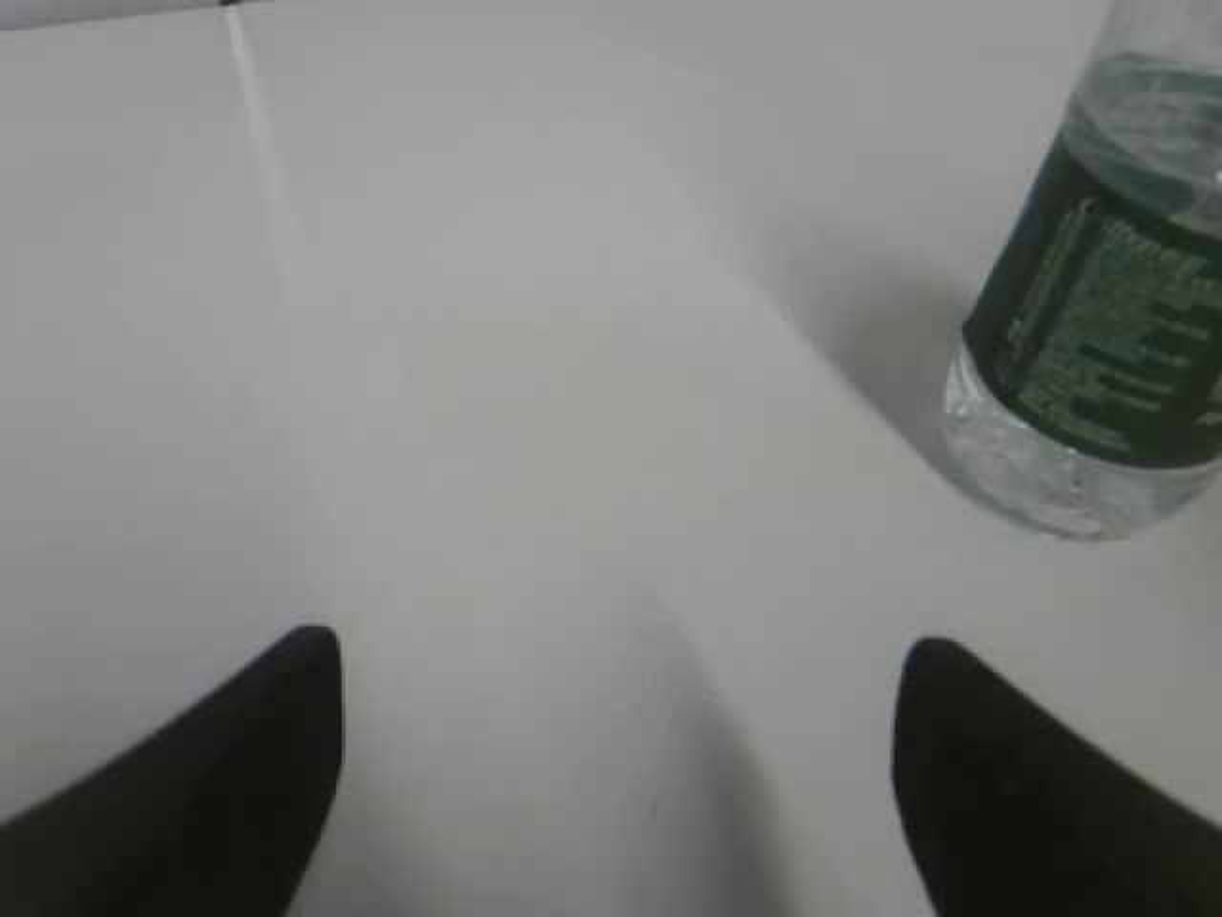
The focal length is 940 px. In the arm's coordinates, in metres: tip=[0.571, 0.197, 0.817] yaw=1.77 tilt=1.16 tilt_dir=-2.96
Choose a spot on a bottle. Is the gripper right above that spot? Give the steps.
Bottle: at (1108, 325)
Going straight down, the gripper lands at: (612, 836)
Gap right in the picture ≈ 0.090 m
Gap up in the picture ≈ 0.075 m
Picture right, in the arm's axes = (cos(yaw), sin(yaw)) = (cos(1.77), sin(1.77)) = (-0.198, 0.980)
Picture up, in the arm's axes = (-sin(yaw), cos(yaw)) = (-0.980, -0.198)
Move = gap right × picture right + gap up × picture up = 0.090 × (-0.198, 0.980) + 0.075 × (-0.980, -0.198) = (-0.091, 0.073) m
Goal = tip + move = (0.571, 0.197) + (-0.091, 0.073) = (0.480, 0.270) m
Length of the move = √((-0.091)² + 0.073²) = 0.117 m
Lined up (within 0.02 m)? 0.117 ≥ 0.02, so no
